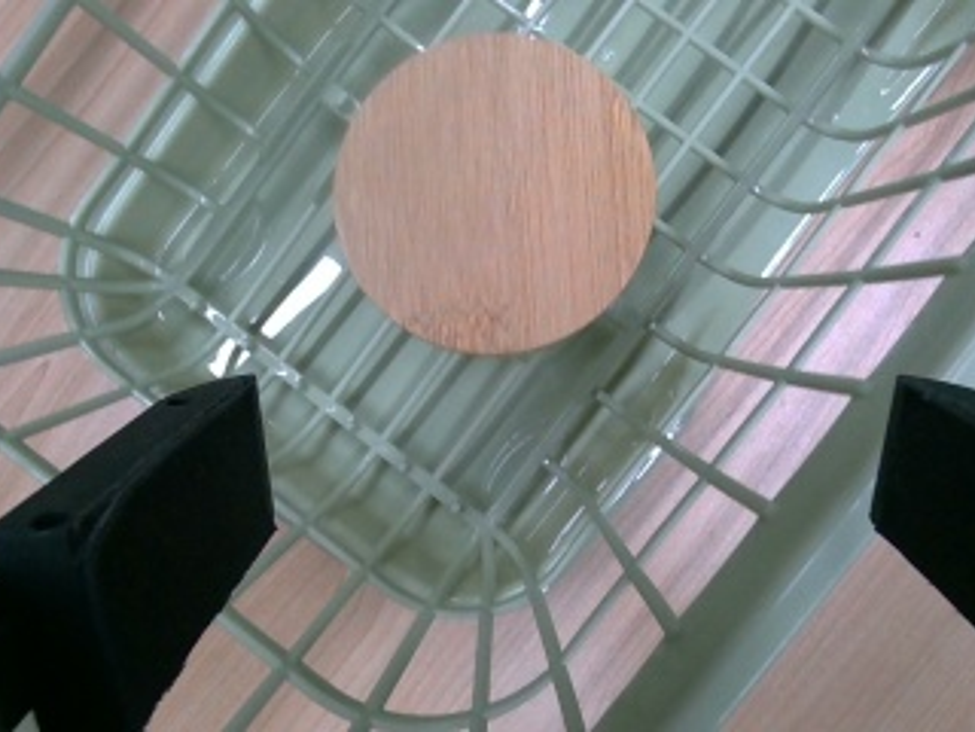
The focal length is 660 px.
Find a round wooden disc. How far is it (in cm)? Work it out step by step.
Position in the image: (495, 175)
Opposite edges: (336, 193), (653, 193)
Apparent size = 653 - 336 = 317 px
Real size ≈ 6.7 cm
Depth = focal length × real size / apparent size = 660 × 6.7 / 317 = 13.9 cm
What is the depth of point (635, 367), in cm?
24.7
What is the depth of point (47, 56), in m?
0.272
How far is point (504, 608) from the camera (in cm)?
21.4
